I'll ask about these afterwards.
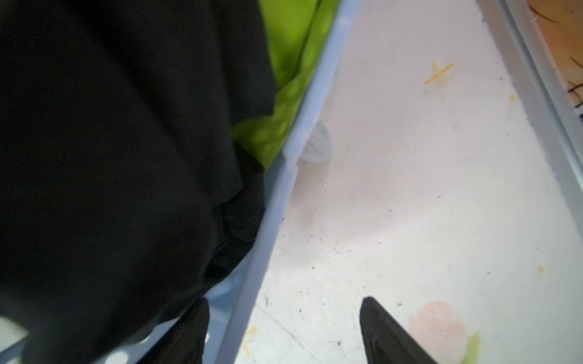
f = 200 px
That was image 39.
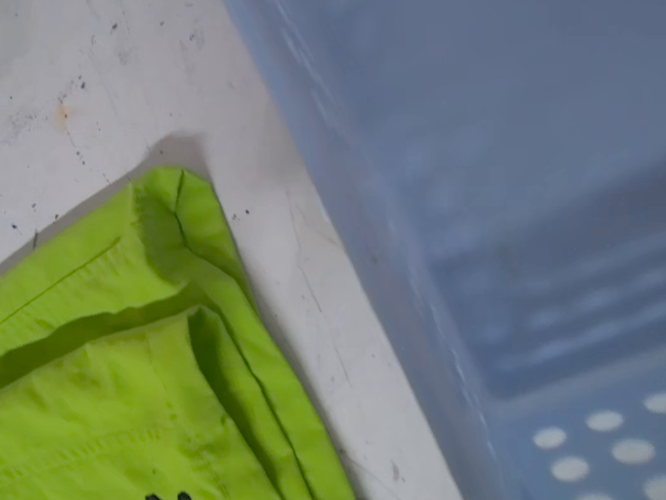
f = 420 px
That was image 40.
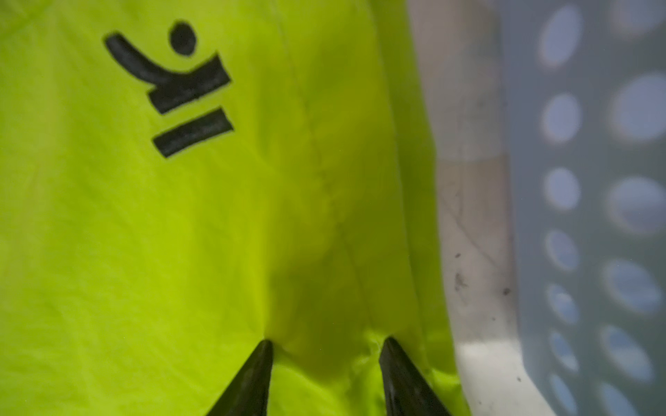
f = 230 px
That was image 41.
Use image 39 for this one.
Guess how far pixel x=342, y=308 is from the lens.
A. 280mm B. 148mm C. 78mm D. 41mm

B.

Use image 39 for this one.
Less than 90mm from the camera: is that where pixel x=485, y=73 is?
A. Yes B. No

B.

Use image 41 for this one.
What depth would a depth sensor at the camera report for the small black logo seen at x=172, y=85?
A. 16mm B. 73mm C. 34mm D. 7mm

B.

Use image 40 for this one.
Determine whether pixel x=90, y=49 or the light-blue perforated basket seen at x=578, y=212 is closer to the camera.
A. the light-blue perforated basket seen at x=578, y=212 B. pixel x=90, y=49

A.

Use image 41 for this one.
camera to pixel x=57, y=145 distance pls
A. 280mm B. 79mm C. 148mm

B.

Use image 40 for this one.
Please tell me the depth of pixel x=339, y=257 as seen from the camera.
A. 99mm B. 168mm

B.

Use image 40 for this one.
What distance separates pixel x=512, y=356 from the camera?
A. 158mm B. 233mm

A.

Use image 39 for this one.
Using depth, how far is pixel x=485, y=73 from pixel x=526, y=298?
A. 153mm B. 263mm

A.

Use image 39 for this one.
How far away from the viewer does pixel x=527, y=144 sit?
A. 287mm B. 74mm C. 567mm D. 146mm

D.

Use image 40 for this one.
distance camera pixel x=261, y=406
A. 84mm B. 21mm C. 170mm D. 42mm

C.

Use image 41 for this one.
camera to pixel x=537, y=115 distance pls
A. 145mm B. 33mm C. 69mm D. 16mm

C.

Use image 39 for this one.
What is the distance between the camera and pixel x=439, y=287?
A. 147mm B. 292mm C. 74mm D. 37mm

A.

